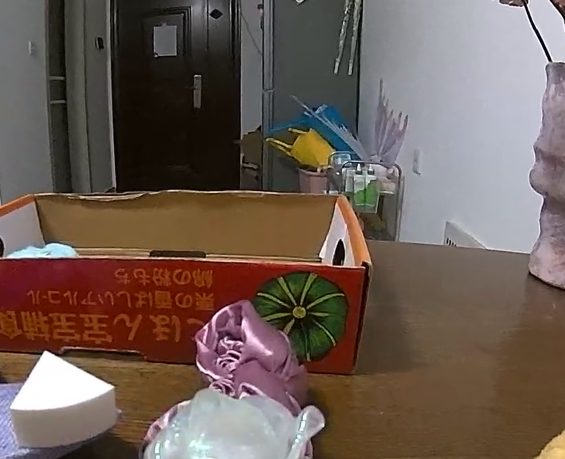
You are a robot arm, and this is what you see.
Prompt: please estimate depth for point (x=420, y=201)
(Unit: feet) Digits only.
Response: 5.9

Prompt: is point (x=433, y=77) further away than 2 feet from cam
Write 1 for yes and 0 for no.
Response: 1

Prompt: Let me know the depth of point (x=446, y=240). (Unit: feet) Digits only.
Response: 4.9

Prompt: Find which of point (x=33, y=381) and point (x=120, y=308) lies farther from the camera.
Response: point (x=120, y=308)

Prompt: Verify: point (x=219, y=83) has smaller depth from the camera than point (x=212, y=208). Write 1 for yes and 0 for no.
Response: 0

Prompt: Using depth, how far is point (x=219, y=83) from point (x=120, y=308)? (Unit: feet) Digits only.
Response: 15.0

